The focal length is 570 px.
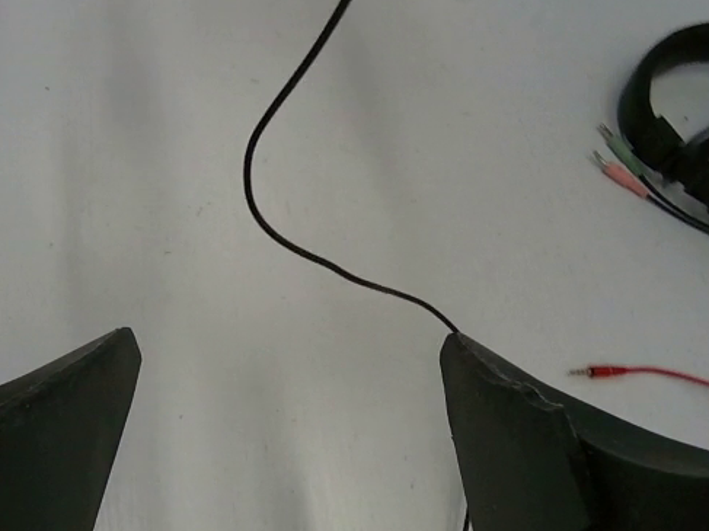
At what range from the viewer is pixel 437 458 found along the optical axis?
302 millimetres

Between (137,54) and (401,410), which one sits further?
(137,54)

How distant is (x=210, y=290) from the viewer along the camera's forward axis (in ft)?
1.05

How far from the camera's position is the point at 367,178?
1.232ft

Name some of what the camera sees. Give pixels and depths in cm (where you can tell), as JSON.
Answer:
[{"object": "red plug lead", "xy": [604, 371], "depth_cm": 34.1}, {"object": "thin black cable", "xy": [264, 223]}, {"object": "black headphones", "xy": [705, 115]}]

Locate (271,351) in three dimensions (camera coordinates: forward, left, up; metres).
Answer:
(0.310, 0.046, -0.047)

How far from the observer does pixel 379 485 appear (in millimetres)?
290

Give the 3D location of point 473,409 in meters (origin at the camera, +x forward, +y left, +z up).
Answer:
(0.125, -0.026, -0.031)

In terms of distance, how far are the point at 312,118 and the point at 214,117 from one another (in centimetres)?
6.5

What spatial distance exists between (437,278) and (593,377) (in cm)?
10.7

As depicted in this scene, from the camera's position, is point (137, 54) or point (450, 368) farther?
point (137, 54)

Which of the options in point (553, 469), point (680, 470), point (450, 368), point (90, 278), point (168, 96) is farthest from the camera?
point (168, 96)

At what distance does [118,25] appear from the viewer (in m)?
0.39

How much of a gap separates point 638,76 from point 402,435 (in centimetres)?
31.5

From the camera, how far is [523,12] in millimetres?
480

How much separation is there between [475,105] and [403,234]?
0.13 m

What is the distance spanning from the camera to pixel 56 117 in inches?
13.78

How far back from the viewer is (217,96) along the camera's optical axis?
0.38 meters
